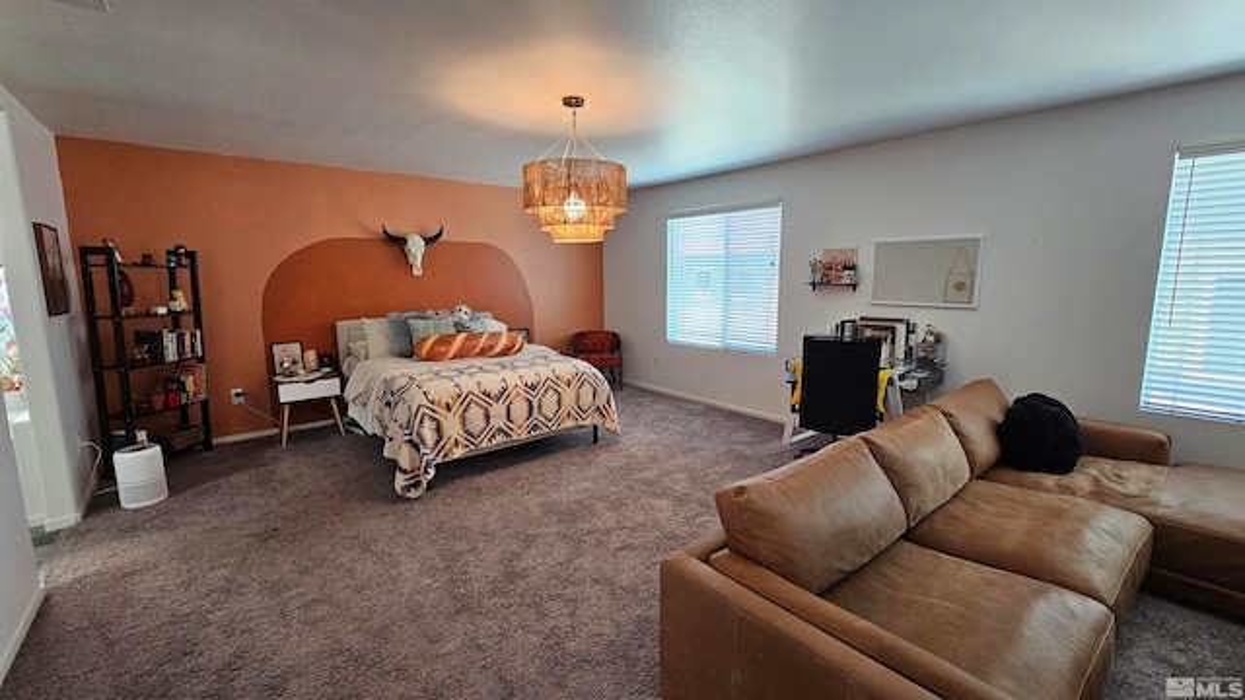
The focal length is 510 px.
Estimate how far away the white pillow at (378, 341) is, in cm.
476.2
